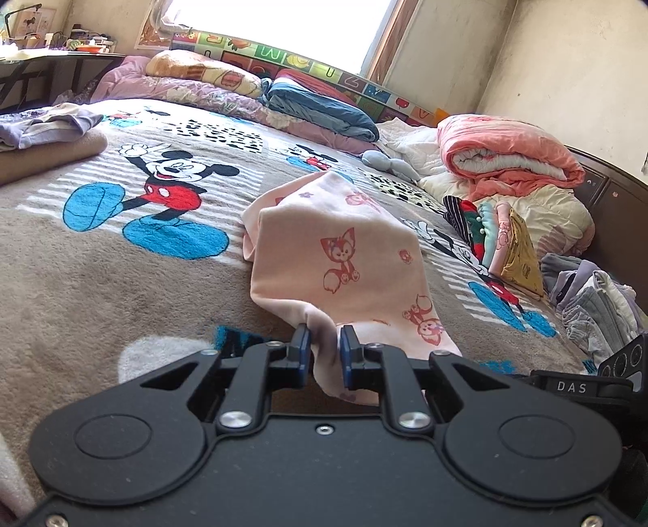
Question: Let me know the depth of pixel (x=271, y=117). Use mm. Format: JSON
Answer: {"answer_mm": 1179}

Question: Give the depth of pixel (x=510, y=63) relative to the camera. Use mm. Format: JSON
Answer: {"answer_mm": 1439}

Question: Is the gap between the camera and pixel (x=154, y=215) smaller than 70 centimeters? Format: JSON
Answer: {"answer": true}

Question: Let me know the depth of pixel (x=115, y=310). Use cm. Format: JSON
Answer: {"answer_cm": 17.8}

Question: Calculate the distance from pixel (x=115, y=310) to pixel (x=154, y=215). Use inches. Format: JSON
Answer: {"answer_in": 6.0}

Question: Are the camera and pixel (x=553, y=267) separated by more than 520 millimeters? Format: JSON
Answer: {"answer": true}

